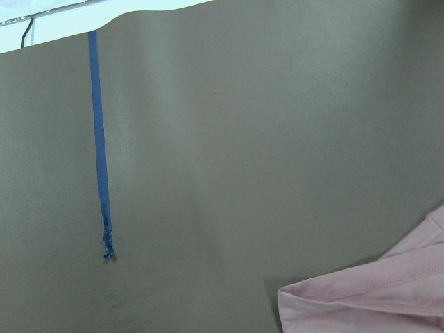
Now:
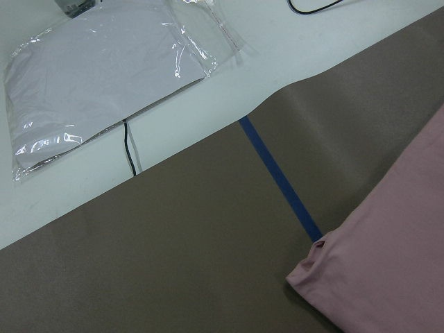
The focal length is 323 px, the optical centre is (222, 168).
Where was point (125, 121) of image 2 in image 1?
[32, 17]
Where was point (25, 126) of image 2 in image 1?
out of view
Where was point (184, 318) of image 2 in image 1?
out of view
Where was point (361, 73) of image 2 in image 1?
[203, 20]
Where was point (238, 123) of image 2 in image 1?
[87, 34]
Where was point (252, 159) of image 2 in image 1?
[84, 68]
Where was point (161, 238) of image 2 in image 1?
out of view
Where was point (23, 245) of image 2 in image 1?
out of view
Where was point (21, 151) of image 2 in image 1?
out of view
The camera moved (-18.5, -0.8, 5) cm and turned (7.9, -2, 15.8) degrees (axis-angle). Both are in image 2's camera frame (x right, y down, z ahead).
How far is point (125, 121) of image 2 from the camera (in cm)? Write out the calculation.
In image 1: (32, 17)
Lens distortion: small
With the camera's turn undone = (32, 17) rotated by (-7.9, 2, -15.8) degrees = (28, 121)
Shift in x = 28 - 125 = -97 px
Pixels from centre = 28 - 222 = -194 px
Depth = (focal length * move right - pixels from centre * move ahead) / shift = (323 * (-18.5) - (-194) * 5) / (-97) = (-5975.5 - (-970)) / (-97) = -5005.5 / (-97) = 51.6 cm
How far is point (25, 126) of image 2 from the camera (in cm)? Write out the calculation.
In image 1: out of view, so can't triangulate
Estimated depth ≈ 56.2 cm
